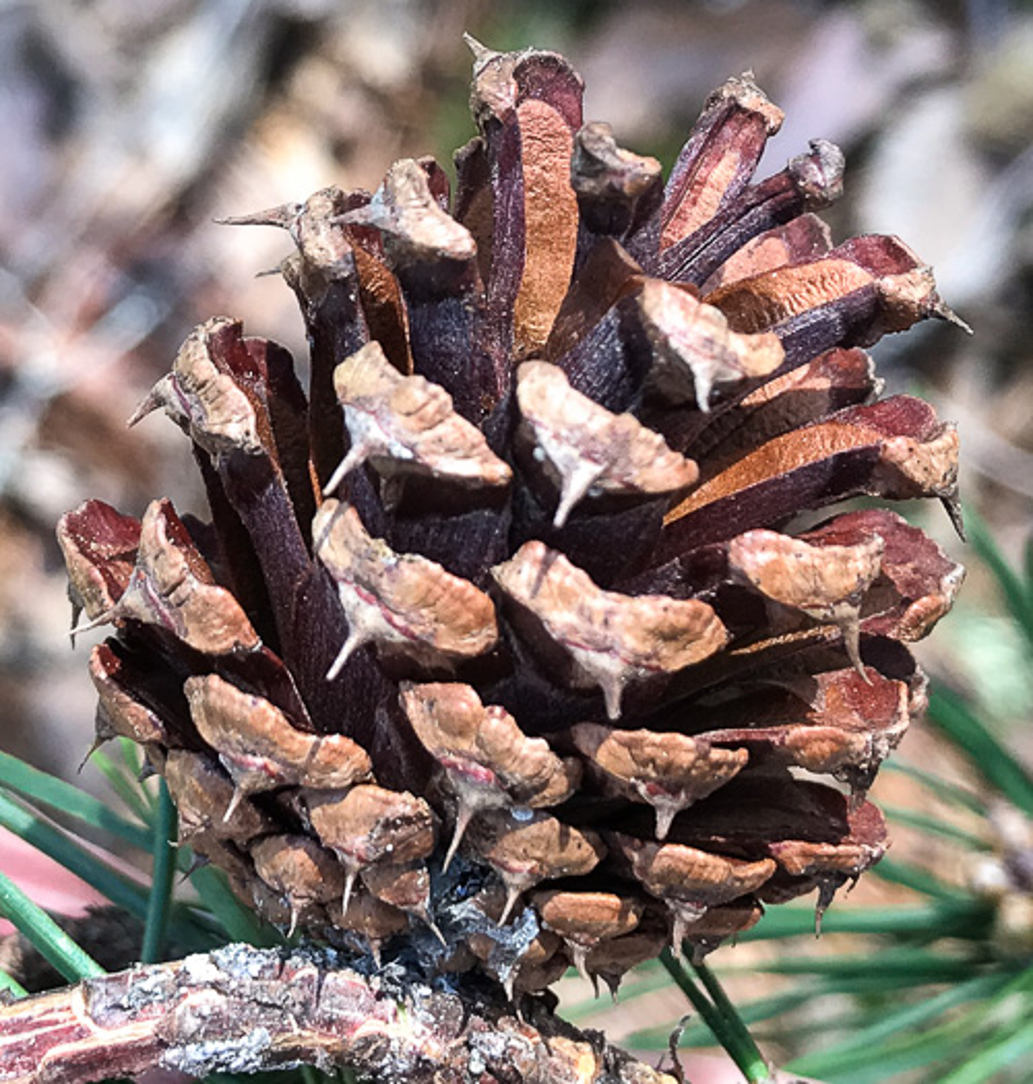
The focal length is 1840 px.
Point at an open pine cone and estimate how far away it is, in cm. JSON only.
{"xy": [540, 550], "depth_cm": 10.1}
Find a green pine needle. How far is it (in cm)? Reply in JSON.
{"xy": [160, 878], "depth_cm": 12.6}
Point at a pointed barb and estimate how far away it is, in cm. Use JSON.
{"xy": [459, 831], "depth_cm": 10.3}
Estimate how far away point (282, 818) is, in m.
0.111
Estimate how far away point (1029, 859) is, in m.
0.169
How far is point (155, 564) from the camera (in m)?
0.106
